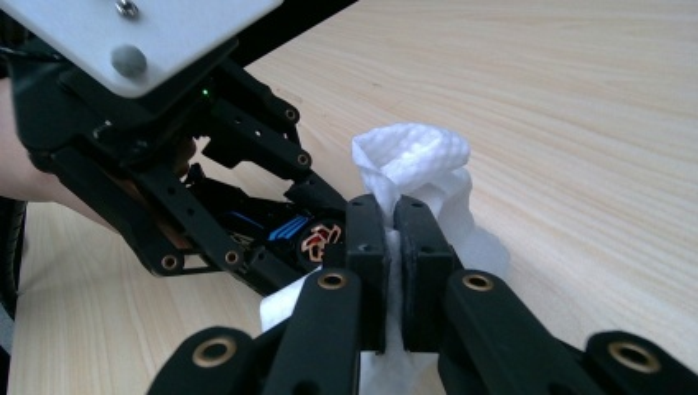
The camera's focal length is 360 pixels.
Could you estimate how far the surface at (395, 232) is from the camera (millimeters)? 92 mm
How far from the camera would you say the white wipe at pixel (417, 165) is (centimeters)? 10.8 cm
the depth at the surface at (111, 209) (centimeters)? 12.1 cm
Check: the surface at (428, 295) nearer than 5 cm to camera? no
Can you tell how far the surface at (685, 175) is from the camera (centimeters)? 18.0 cm
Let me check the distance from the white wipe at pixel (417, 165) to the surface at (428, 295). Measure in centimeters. 4.5 cm
